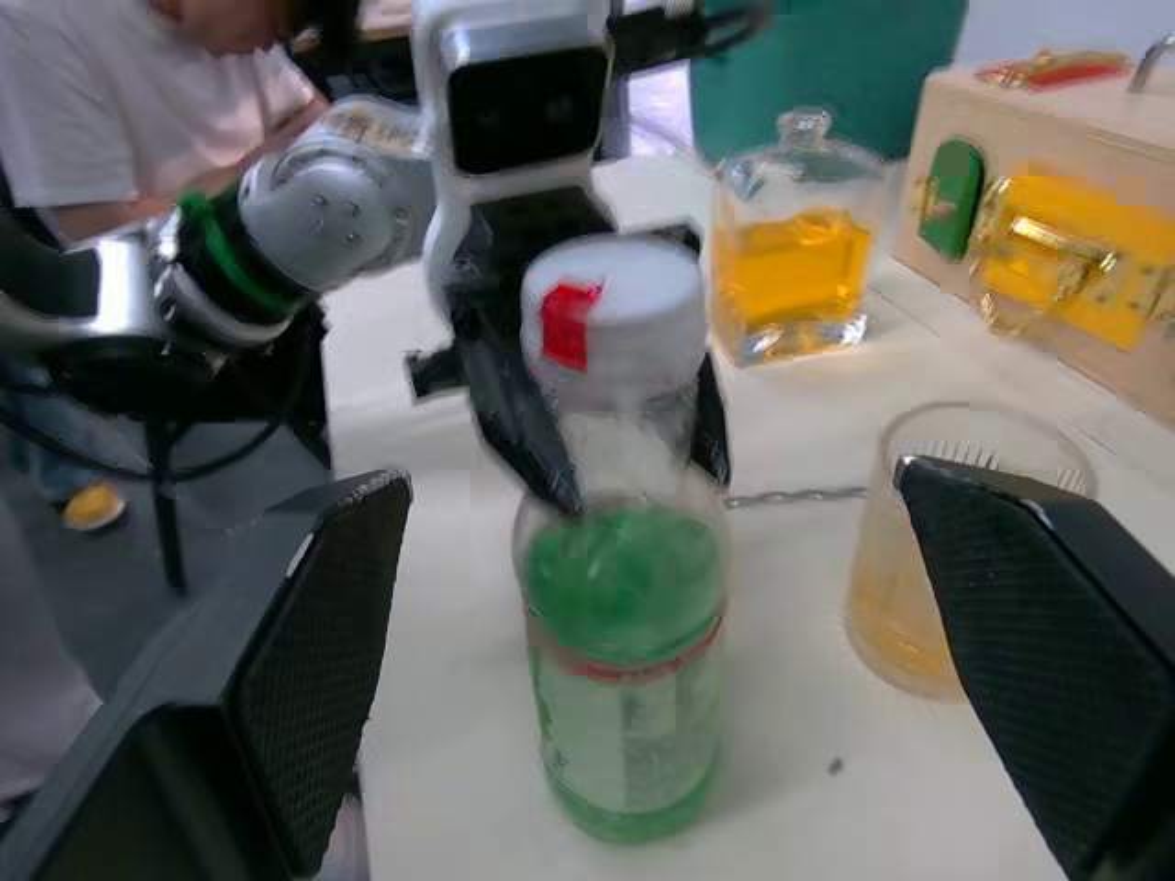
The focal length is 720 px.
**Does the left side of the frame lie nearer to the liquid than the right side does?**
no

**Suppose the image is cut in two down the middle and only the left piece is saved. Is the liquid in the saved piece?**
no

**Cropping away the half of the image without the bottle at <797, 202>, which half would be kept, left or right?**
right

